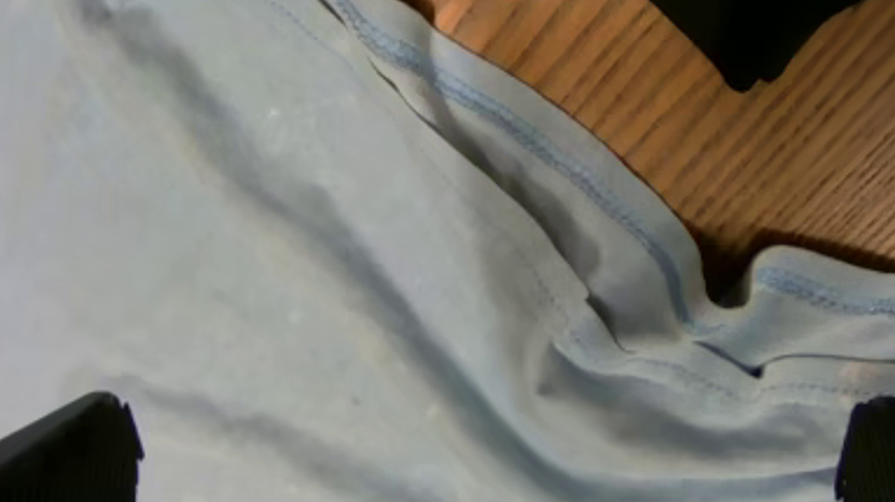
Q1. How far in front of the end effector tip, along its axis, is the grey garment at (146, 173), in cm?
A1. roughly 14.4 centimetres

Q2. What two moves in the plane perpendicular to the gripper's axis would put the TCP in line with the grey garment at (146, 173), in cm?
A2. left by 11.0 centimetres, then down by 3.3 centimetres

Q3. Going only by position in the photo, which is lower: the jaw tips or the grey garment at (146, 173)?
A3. the jaw tips

